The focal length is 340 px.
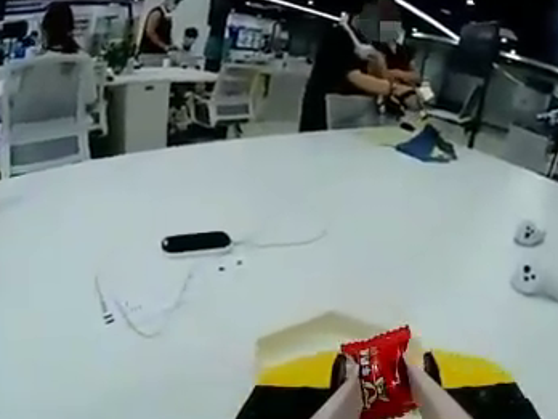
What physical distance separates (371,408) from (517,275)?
1.928 feet

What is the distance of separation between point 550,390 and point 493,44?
1.878 meters

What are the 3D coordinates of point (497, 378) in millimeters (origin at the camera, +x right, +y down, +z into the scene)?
(53, 46, 67)

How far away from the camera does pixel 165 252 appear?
1.753 feet

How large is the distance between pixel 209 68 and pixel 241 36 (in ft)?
4.899

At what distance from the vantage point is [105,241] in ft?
1.752

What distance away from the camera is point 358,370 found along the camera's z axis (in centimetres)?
10.5

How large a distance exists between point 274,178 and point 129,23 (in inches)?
192.15

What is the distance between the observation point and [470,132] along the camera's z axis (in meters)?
1.822

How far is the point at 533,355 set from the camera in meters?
0.354

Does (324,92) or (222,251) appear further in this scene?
(324,92)

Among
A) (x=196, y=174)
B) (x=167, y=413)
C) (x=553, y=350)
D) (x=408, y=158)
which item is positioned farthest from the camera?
(x=408, y=158)

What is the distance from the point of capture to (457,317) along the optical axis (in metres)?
0.446

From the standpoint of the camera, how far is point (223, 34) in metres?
3.649

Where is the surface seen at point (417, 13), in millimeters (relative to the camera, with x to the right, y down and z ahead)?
(2025, -3154, 4433)

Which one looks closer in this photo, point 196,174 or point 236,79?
point 196,174

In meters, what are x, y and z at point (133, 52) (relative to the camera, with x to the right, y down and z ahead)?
(-1.437, -1.367, 2.704)

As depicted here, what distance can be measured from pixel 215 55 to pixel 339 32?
2606 mm

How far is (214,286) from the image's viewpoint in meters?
0.479

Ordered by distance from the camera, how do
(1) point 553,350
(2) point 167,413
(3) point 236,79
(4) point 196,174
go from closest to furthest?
1. (2) point 167,413
2. (1) point 553,350
3. (4) point 196,174
4. (3) point 236,79

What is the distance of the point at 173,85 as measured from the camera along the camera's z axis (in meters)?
2.720

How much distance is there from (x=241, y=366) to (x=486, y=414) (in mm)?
341

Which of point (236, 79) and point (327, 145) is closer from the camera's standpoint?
point (327, 145)
